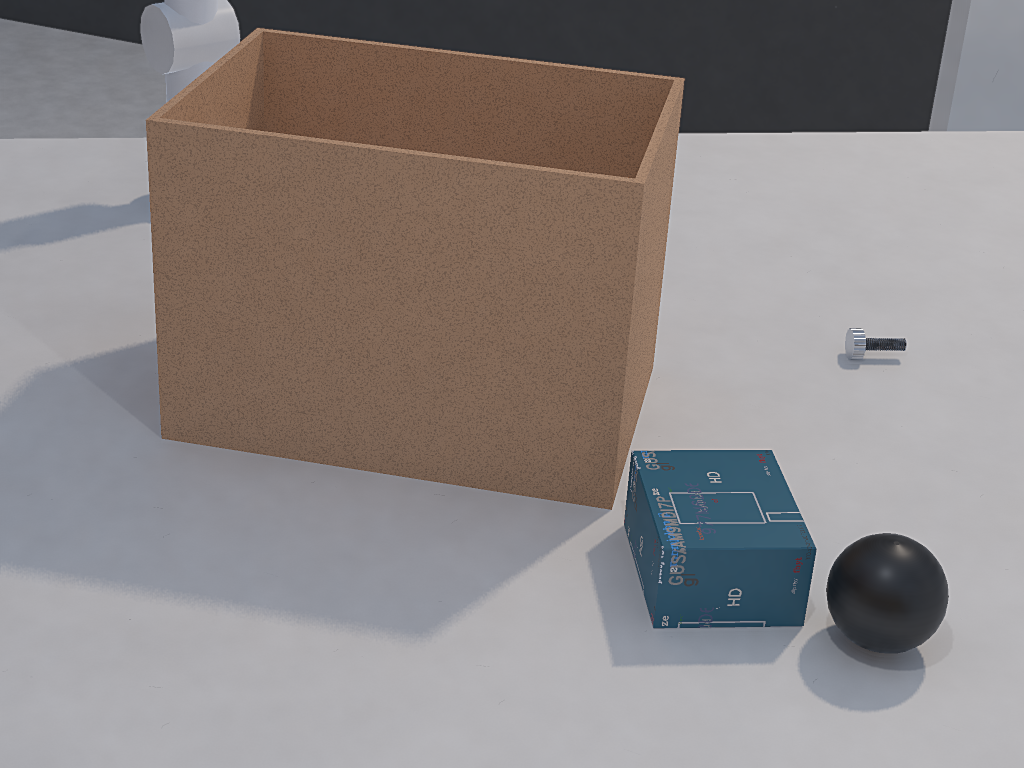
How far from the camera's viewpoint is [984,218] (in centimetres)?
153.2

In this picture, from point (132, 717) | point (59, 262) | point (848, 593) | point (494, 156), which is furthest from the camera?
point (59, 262)

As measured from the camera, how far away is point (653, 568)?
0.96 m

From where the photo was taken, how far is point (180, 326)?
106.8cm

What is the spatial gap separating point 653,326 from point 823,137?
595 millimetres

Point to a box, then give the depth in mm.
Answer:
[717, 539], 943 mm

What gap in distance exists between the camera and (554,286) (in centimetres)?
100.2

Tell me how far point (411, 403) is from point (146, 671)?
250 millimetres

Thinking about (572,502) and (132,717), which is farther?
(572,502)

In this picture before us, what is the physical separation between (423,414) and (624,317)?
0.15 m

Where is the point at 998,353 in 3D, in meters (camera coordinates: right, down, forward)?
(0.372, -0.023, 1.291)

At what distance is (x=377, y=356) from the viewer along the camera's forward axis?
1049 millimetres

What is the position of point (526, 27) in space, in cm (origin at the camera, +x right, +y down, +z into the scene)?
(3.2, -79.0, 374.4)

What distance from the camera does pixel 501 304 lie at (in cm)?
101.5

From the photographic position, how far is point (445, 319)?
1.03 m

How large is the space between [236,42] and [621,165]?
396 mm

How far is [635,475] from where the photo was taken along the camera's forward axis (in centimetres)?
101.2

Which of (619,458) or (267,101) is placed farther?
(267,101)
